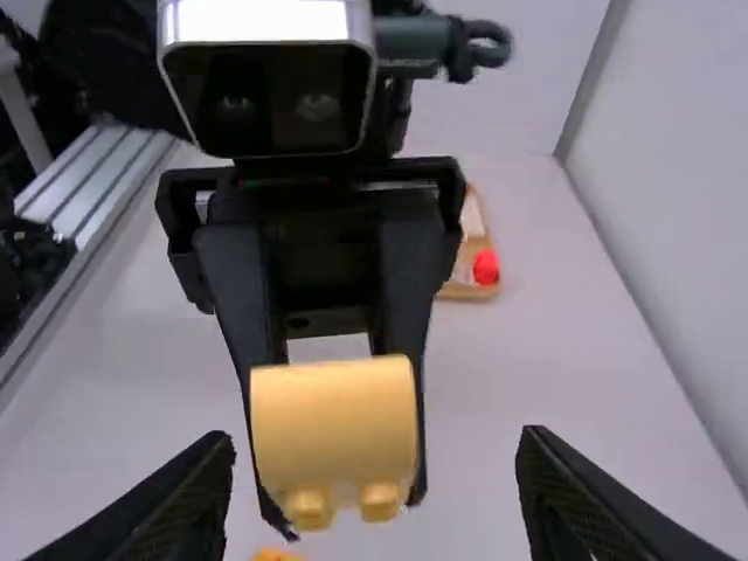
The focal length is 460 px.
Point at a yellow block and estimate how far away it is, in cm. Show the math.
Position in the image: (333, 423)
Endpoints: (254, 451), (417, 437)
Size in pixels = √((417 - 254)² + (451 - 437)²) = 164 px
Physical size ≈ 3.1 cm
Depth = focal length · physical size / size in pixels = 460 · 3.1 / 164 = 8.7 cm
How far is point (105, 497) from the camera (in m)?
0.362
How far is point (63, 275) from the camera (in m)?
0.481
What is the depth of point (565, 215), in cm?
71.6
